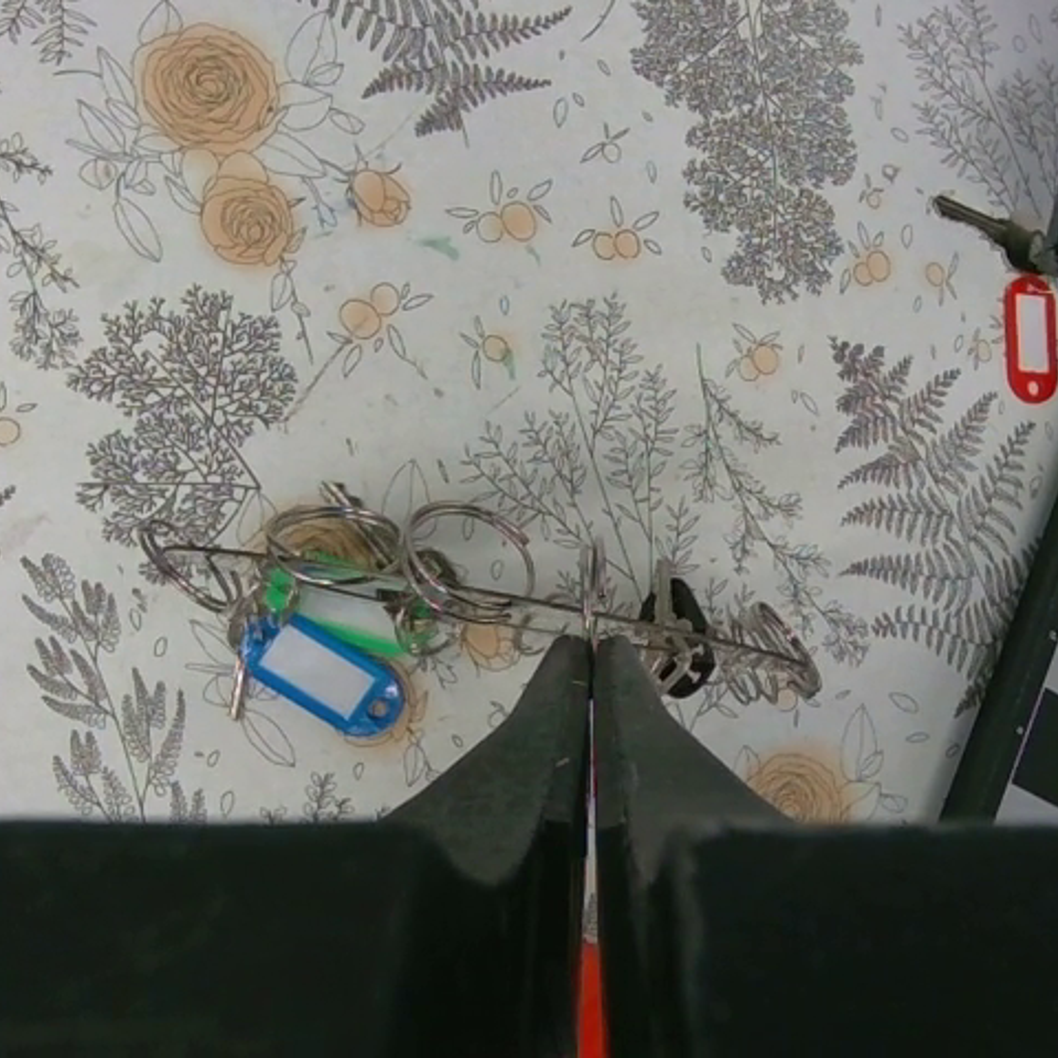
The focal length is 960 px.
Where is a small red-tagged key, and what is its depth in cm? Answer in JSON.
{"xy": [1032, 375], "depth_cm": 36.1}
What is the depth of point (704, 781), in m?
0.089
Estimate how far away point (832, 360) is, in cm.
33.6
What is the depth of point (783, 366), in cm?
33.0
